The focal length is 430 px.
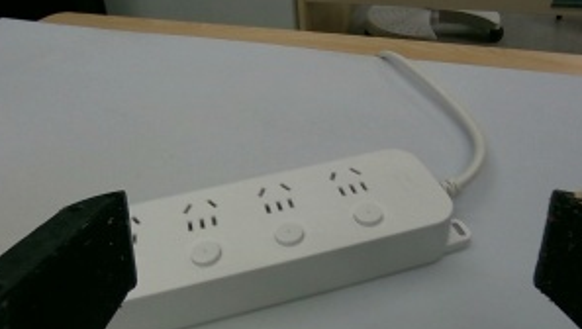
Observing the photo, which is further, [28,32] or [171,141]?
[28,32]

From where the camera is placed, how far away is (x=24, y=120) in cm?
38.9

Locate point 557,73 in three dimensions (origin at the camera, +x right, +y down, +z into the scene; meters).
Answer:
(0.259, -0.088, 0.414)

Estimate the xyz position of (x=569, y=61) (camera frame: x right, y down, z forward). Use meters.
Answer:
(0.282, -0.104, 0.432)

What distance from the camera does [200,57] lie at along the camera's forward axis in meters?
0.475

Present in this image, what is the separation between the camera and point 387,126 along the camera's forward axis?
13.15 inches

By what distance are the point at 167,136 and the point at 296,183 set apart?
15.1cm

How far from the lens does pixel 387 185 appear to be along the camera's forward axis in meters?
0.236

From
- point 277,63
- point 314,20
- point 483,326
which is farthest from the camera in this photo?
point 314,20

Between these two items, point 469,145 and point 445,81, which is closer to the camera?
point 469,145

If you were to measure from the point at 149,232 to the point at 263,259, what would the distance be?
0.063m

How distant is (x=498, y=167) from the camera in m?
0.287

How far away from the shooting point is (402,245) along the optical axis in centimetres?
21.4

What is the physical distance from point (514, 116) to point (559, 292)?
0.928ft

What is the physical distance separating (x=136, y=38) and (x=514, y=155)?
455 mm

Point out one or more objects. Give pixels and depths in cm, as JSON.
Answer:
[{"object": "power strip", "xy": [291, 232], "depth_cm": 21.1}]

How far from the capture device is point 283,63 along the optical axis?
44.4 centimetres

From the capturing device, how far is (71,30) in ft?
1.933
